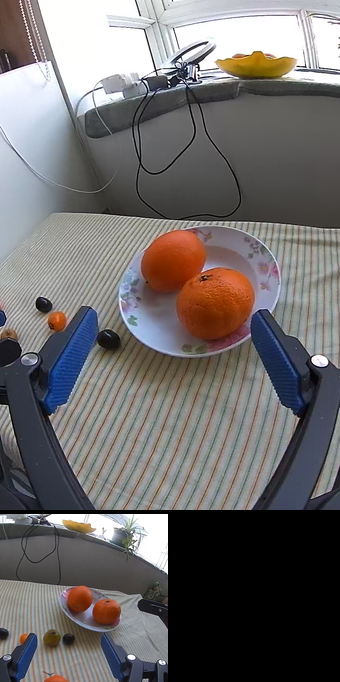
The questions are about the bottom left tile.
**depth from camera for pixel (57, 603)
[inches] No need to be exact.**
about 13 in

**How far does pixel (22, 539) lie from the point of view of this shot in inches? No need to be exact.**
about 16 in

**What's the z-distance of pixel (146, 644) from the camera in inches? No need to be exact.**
about 12 in

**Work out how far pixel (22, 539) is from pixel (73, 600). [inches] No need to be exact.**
about 15 in

